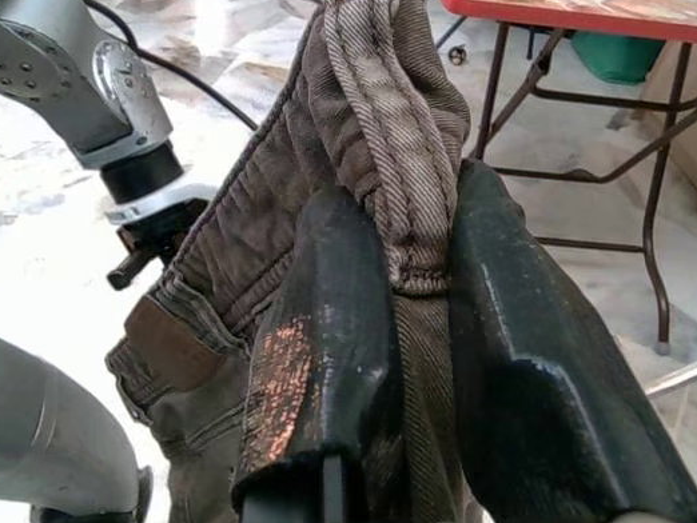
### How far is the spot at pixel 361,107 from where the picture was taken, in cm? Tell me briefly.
Estimated at 7.9 cm.

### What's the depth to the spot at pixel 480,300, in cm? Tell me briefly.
Close to 6.2 cm.

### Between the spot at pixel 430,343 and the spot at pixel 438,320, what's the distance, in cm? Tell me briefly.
Around 0.3 cm.

